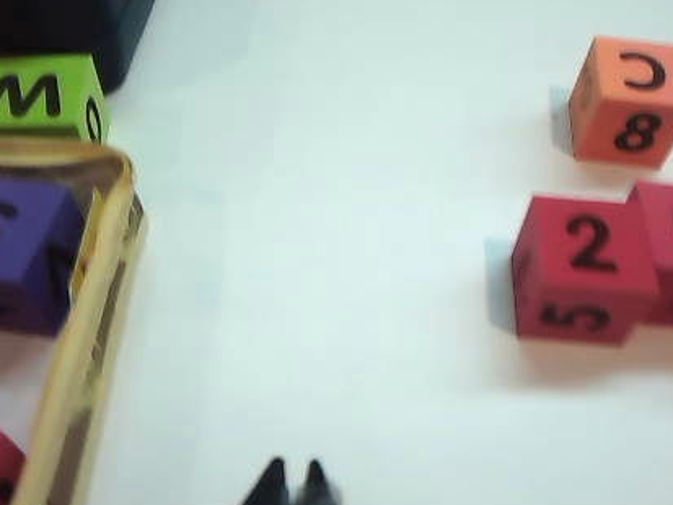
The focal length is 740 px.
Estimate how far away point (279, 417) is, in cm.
32.4
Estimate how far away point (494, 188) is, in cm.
41.5
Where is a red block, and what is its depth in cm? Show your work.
Pixel: (582, 263)
Edges: (511, 264), (656, 277)
Span in the image = sqrt((656 - 511)**2 + (277 - 264)**2) = 146 px
Real span ~ 6.8 cm
Depth = focal length * real span / span in the image = 740 * 6.8 / 146 = 34.5 cm
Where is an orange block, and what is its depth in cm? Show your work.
Pixel: (633, 101)
Edges: (625, 162), (639, 41)
Span in the image = sqrt((639 - 625)**2 + (162 - 41)**2) = 122 px
Real span ~ 6.9 cm
Depth = focal length * real span / span in the image = 740 * 6.9 / 122 = 41.9 cm
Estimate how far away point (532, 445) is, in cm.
32.3
